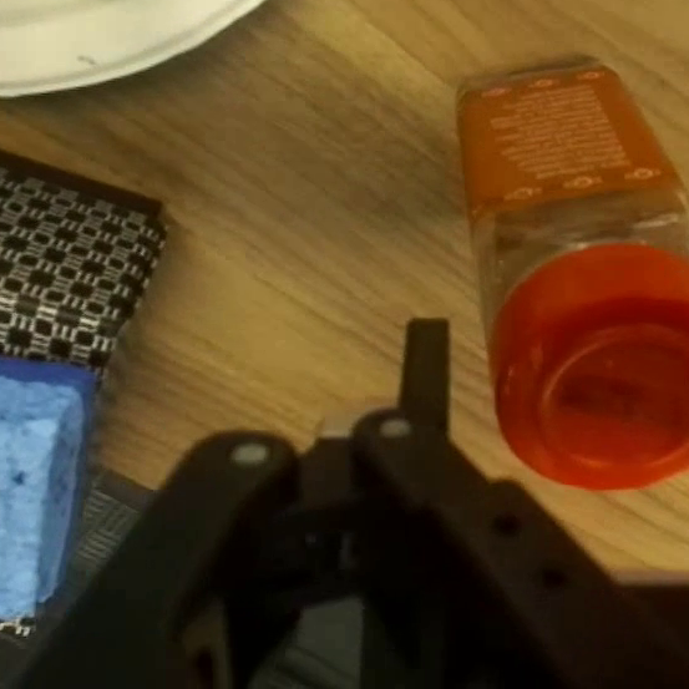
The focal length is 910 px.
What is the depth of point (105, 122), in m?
0.237
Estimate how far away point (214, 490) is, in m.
0.107
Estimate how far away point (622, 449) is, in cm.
15.8
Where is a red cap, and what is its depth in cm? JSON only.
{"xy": [619, 354], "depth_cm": 14.7}
